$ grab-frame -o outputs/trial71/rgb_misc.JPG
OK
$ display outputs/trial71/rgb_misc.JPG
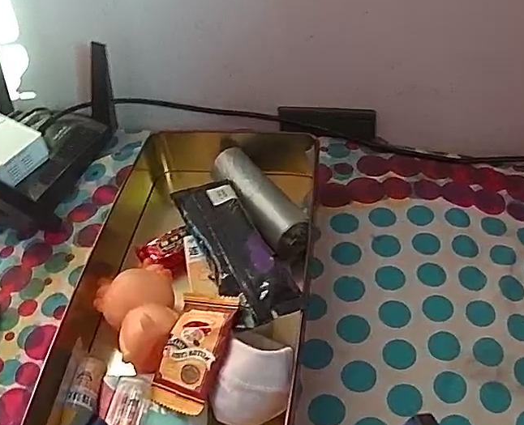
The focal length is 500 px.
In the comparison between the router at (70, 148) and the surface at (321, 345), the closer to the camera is the surface at (321, 345).
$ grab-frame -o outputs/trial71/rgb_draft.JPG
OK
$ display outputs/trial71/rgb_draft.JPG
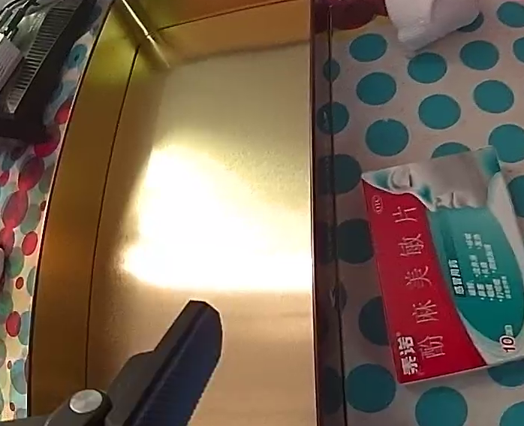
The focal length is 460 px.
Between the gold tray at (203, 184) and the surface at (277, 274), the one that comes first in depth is the surface at (277, 274).
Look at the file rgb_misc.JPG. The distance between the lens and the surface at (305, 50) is 46.5 centimeters.
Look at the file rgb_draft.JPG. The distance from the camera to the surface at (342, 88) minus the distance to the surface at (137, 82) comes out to -5.9 centimeters.
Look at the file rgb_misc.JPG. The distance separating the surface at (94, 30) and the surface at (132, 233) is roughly 23.9 centimeters.
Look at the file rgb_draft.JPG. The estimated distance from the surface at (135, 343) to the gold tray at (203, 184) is 10.5 centimeters.
